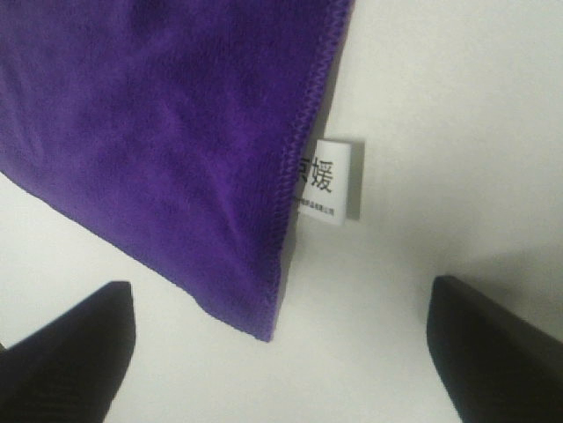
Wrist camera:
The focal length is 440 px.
the tag @ column 323, row 167 relative to gripper (mm): 13 to the right, then 34 up, then 23 forward
